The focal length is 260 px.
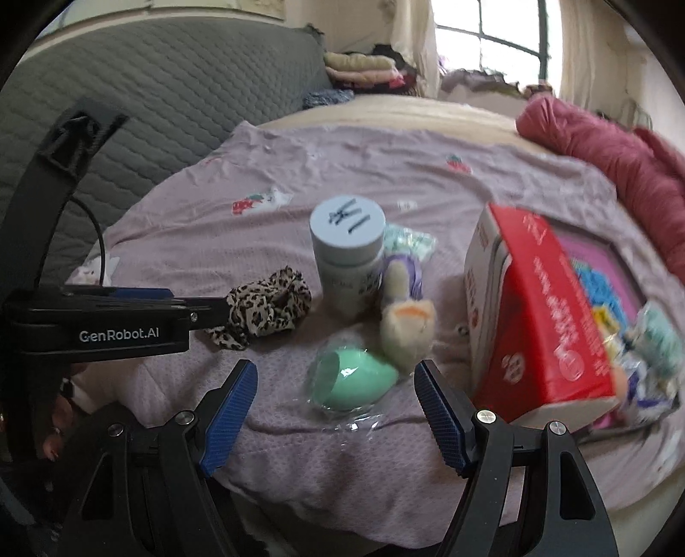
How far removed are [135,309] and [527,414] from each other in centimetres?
17.6

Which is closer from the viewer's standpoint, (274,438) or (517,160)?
(274,438)

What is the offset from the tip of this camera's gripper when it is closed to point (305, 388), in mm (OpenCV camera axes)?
(-24, 32, 51)

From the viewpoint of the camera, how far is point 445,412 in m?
0.080

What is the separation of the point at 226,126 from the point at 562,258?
3.103 ft

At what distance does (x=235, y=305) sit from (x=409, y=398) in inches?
6.12

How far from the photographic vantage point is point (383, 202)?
354mm

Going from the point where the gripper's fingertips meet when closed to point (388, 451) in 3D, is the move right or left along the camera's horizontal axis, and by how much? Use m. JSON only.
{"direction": "right", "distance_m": 0.032}

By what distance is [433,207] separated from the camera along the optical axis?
1.142 feet

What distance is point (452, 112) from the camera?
3.363ft

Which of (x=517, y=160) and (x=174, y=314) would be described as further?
(x=517, y=160)

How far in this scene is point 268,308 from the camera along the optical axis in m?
0.204

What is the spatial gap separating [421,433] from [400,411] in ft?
0.072

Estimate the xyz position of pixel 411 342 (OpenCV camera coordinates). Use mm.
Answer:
(45, 31, 157)

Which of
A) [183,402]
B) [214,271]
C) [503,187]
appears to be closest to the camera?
[183,402]

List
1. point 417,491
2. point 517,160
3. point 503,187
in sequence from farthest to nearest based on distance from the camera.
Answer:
point 517,160 → point 503,187 → point 417,491

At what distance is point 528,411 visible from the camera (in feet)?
0.302

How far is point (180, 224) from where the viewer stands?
0.350 m

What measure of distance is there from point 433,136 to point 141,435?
740 millimetres

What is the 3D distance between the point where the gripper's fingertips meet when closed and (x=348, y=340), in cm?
8.3

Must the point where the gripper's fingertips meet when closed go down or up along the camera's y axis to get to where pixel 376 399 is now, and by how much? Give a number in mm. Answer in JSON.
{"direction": "down", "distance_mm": 32}

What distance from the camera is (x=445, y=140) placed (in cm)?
55.0

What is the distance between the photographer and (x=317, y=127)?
0.630 metres

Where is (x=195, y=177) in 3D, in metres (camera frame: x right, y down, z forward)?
(-0.309, -0.249, 0.473)

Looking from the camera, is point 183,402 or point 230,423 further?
point 183,402

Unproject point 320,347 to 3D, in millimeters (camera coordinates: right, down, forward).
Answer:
(-14, 44, 207)

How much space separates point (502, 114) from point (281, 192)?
2981mm
